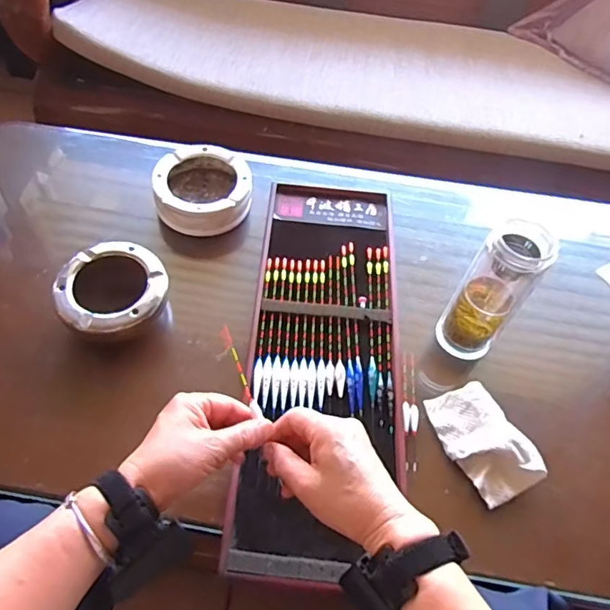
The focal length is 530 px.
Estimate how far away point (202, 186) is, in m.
0.754
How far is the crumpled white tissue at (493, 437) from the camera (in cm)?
58.6
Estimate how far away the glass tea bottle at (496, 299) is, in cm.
60.9
